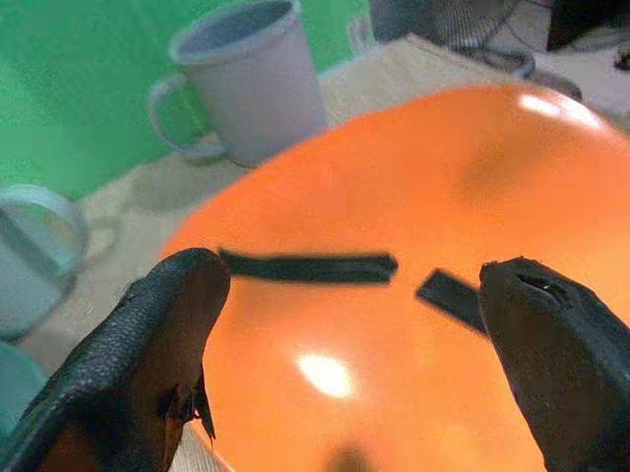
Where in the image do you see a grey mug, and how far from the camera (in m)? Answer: 250,79, 0.226 m
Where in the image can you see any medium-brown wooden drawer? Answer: not in the image
